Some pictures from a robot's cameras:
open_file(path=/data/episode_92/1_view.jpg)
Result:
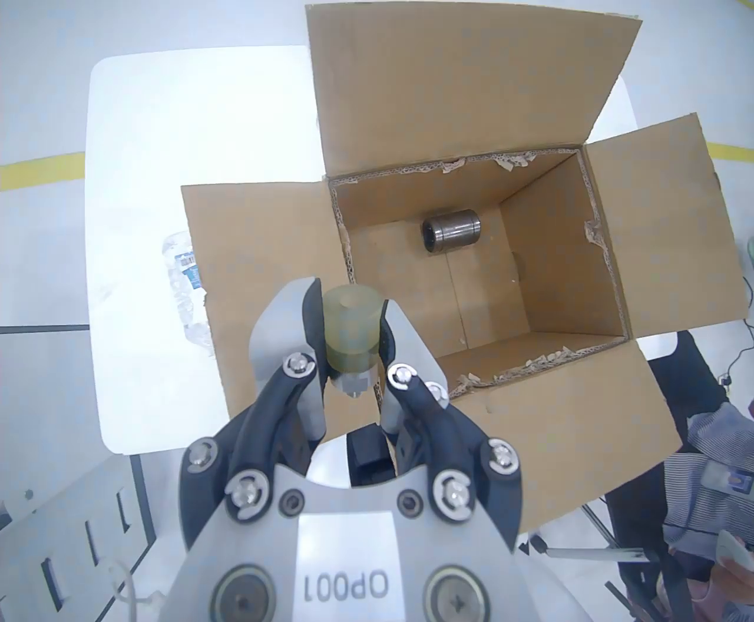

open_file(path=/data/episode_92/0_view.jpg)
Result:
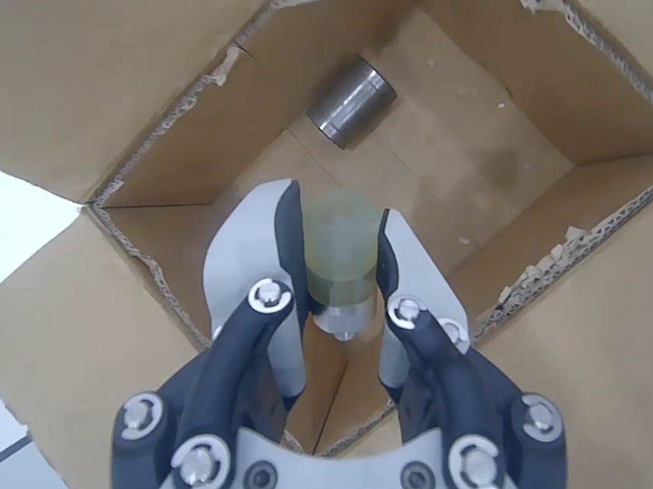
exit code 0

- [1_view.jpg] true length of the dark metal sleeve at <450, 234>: 8.3 cm
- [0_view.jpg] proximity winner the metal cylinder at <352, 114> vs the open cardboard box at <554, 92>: The open cardboard box
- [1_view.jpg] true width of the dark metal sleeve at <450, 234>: 5.1 cm
